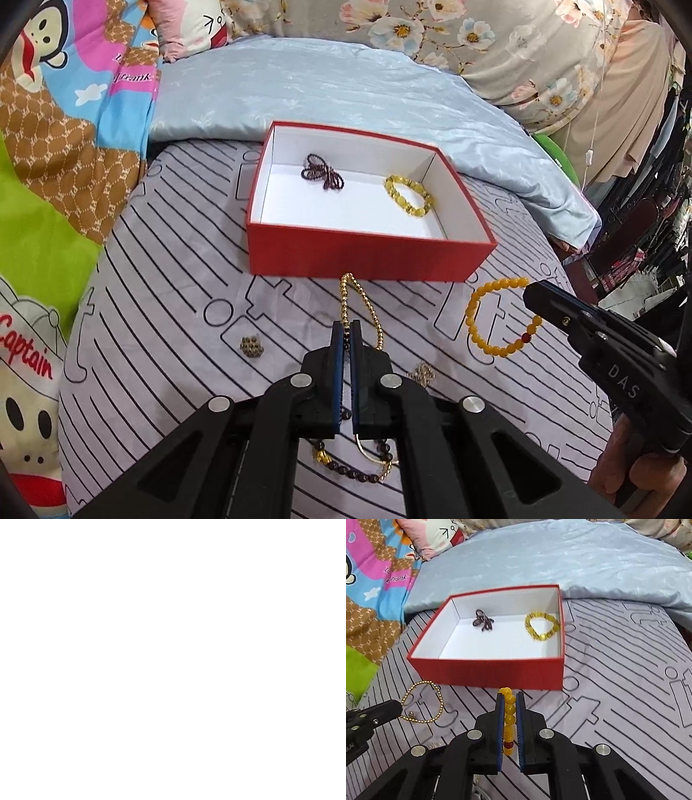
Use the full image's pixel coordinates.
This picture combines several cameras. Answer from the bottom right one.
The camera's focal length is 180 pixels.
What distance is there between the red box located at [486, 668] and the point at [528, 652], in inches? 3.7 in.
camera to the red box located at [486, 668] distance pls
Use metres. 0.224 m.
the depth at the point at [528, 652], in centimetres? 29.8 cm.
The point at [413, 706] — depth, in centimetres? 26.0 cm.
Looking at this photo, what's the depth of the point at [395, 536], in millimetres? 577 mm.
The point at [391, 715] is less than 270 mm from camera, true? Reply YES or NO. YES.
